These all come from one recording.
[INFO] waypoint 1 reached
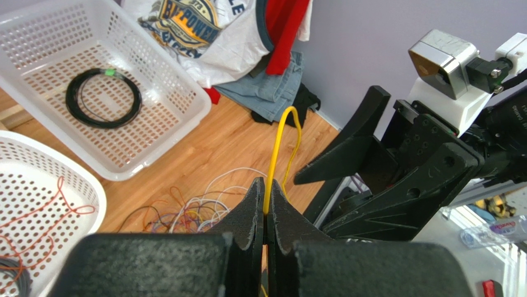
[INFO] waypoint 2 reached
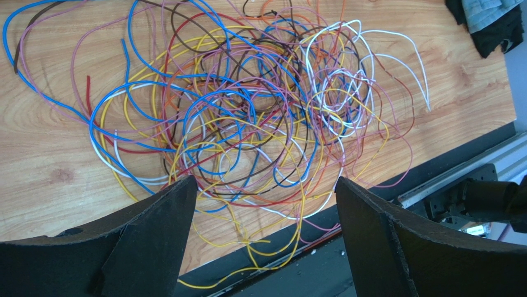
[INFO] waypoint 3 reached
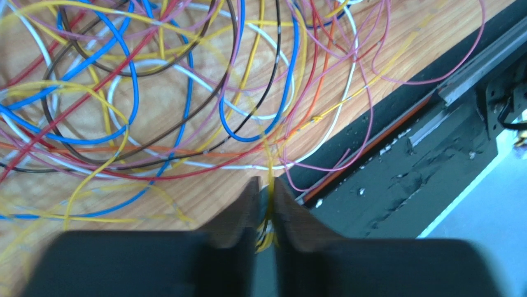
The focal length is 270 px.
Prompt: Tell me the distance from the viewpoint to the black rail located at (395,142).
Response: 23.0 cm

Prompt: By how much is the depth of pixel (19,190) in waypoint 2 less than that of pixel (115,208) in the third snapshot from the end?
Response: 31.7 cm

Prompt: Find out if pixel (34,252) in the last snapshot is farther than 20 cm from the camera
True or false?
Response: false

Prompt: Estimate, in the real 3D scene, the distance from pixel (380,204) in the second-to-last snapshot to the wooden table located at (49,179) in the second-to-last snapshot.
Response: 23.7 cm

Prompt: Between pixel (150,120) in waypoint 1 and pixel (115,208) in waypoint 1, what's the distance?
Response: 20.5 cm

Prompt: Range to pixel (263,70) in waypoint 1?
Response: 72.8 cm

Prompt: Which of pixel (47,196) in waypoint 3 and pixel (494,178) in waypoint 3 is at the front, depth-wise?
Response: pixel (47,196) in waypoint 3

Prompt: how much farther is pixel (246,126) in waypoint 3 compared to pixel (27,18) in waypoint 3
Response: 5.7 cm

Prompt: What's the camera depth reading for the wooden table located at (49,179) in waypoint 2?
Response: 20.6 cm

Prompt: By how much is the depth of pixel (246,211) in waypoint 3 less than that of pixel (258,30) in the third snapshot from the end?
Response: 49.7 cm

